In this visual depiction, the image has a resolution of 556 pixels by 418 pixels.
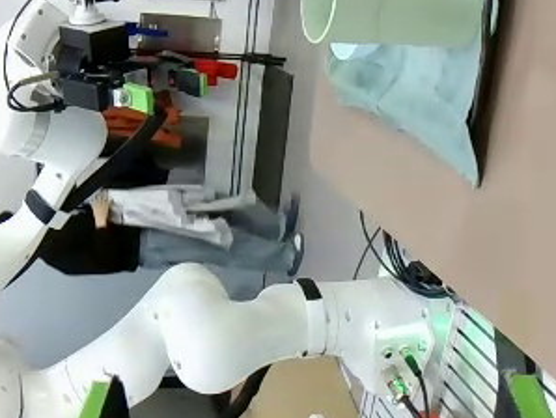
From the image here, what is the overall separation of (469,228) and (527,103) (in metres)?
0.147

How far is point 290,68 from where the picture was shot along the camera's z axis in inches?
155.35

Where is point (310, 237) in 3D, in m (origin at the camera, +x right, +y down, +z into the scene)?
(0.173, 0.154, 3.586)

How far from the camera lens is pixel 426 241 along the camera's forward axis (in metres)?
0.730

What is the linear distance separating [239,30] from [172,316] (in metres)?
3.566

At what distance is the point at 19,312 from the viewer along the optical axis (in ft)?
13.748

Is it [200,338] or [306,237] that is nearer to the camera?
[200,338]

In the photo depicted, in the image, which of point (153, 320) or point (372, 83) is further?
point (153, 320)

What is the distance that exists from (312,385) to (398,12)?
104.81 inches

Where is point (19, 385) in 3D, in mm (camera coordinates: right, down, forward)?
(-338, 229, 819)

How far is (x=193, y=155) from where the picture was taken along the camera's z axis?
4.499m

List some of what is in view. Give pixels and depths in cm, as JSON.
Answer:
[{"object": "green tumbler", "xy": [396, 4], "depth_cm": 57.7}]

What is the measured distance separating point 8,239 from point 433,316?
1.949 feet

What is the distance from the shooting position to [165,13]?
13.394ft

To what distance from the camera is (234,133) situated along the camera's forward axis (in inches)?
177.03

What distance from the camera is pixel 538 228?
1.796 feet

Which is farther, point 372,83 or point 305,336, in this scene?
point 305,336

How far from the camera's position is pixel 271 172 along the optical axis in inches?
169.56
